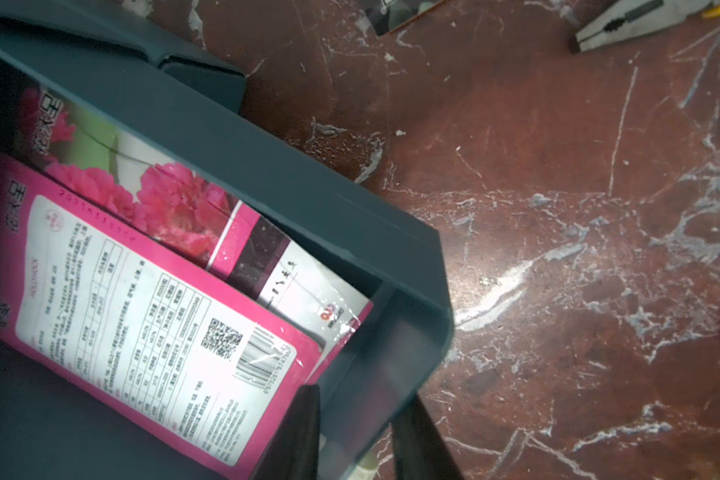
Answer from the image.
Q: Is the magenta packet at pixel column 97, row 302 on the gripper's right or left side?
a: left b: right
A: a
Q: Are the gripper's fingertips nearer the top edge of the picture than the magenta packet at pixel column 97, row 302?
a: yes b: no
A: b
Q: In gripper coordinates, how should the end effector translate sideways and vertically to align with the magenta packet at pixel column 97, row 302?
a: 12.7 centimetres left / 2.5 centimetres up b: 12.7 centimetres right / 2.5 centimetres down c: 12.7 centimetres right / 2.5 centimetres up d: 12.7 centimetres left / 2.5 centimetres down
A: d
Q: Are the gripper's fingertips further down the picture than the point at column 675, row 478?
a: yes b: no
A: b
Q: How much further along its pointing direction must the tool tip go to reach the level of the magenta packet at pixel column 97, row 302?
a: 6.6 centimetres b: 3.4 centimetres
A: a
